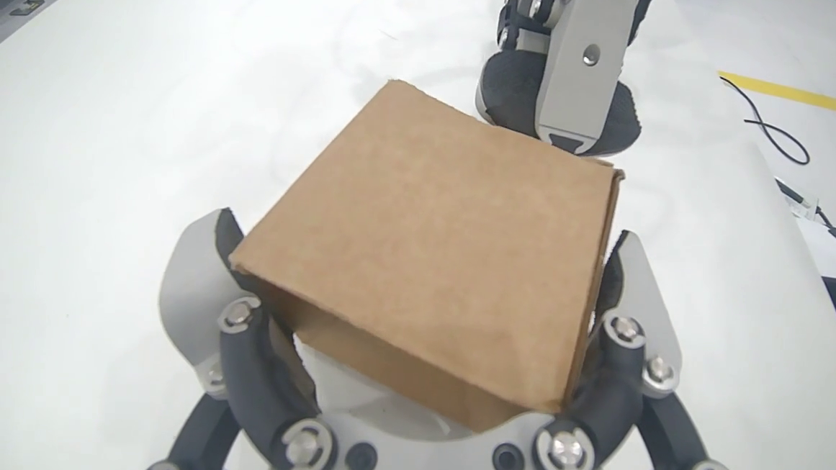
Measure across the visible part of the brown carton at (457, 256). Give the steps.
Real size ≈ 8.1 cm
Edge pixels: (298, 179), (588, 320)
Size in the image = sqrt((588 - 298)^2 + (320 - 179)^2) = 322 px
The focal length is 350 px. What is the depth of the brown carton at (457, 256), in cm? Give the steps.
Distance from the camera = focal length * real size / size in the image = 350 * 8.1 / 322 = 8.8 cm
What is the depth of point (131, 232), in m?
0.161
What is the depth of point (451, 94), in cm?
24.3
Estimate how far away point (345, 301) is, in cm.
7.4
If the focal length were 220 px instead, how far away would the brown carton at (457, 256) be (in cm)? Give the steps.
Distance from the camera = focal length * real size / size in the image = 220 * 8.1 / 322 = 5.5 cm
